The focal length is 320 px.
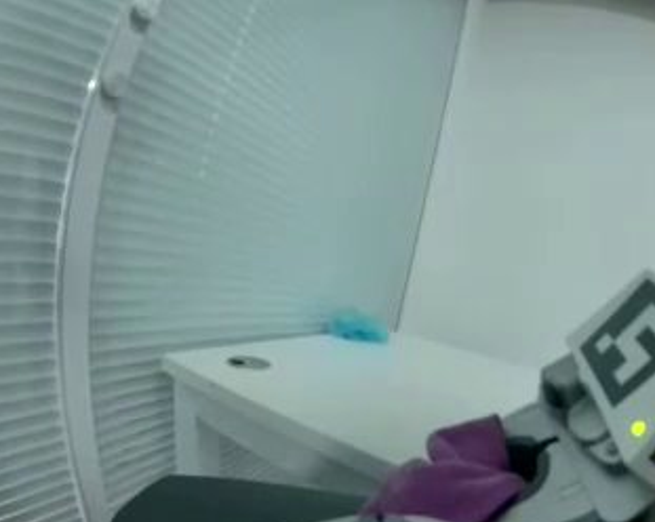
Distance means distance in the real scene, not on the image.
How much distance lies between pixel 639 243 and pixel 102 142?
1533 millimetres

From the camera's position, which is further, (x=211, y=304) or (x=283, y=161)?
(x=283, y=161)

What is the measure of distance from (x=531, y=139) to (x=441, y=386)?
3.881 ft

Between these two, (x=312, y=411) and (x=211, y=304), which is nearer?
(x=312, y=411)

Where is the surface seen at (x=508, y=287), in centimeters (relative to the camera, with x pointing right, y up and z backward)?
(68.7, -7.0, -111.5)

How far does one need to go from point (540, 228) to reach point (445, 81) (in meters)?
0.710

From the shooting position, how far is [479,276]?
1.167 metres

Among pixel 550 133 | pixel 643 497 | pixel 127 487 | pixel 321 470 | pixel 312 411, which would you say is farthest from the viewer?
pixel 550 133

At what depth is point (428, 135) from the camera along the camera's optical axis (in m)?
1.210

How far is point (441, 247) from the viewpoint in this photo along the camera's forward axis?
1.249 m

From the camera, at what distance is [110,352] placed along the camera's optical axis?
0.391 meters

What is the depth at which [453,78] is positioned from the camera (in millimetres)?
1355

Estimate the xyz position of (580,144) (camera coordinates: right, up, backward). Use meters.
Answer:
(0.981, 0.543, -1.101)

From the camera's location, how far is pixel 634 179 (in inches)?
38.53

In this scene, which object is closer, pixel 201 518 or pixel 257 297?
pixel 201 518

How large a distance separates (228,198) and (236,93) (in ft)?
0.571

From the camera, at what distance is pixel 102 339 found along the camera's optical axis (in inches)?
15.02

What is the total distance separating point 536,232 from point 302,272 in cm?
93.8

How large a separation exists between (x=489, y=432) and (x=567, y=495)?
0.064 metres

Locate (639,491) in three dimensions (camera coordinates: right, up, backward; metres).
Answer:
(0.130, -0.084, -0.070)

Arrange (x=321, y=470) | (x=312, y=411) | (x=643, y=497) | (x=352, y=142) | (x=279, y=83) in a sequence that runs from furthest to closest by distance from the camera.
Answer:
1. (x=352, y=142)
2. (x=279, y=83)
3. (x=312, y=411)
4. (x=321, y=470)
5. (x=643, y=497)

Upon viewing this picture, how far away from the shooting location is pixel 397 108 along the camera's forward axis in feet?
3.194

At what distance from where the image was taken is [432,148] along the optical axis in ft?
4.176
